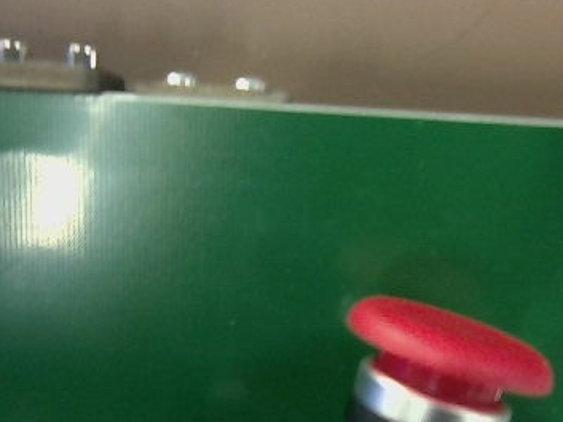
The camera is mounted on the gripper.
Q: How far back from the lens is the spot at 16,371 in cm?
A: It's roughly 16.6 cm from the lens.
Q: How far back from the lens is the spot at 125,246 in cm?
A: I'd estimate 16.4 cm.
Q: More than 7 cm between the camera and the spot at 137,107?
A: yes
